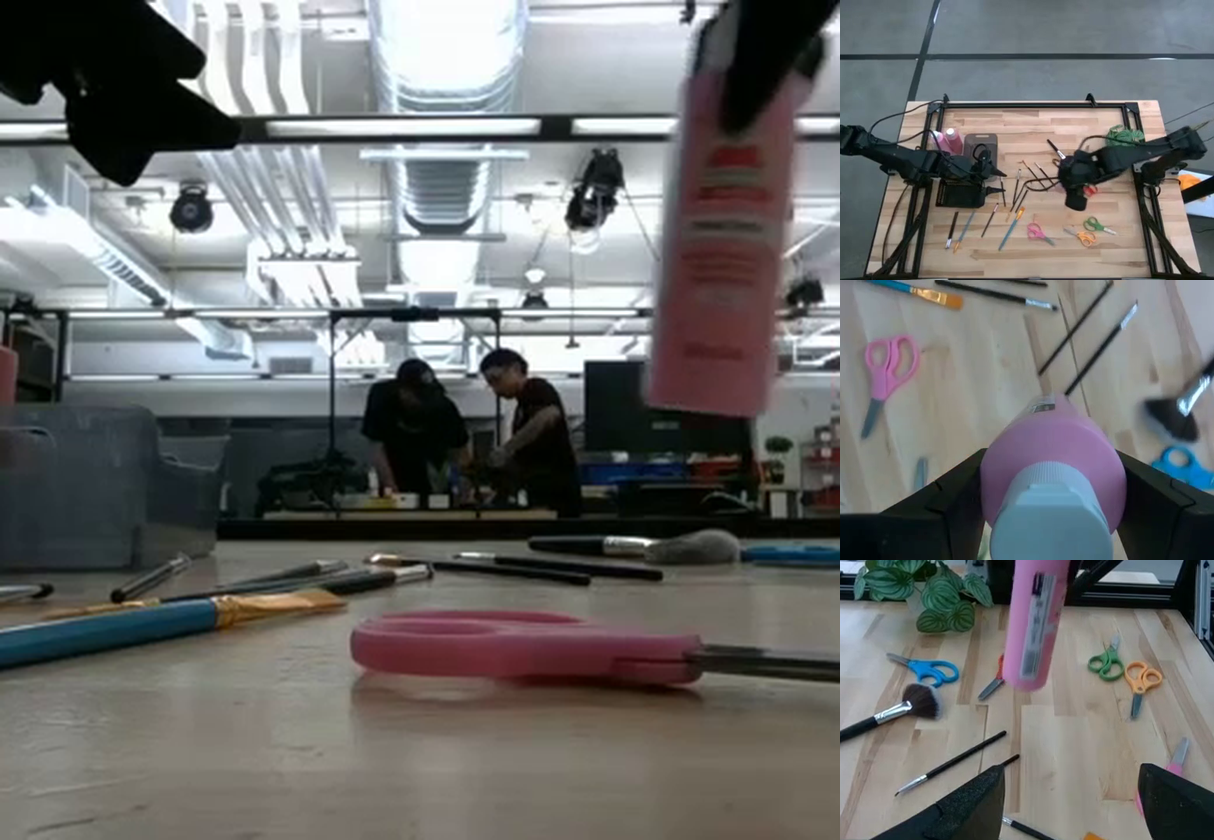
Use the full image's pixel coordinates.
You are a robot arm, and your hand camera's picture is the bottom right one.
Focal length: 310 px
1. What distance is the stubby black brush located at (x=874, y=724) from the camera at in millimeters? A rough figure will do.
371
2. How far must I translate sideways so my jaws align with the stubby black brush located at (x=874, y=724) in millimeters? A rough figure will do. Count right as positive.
-221
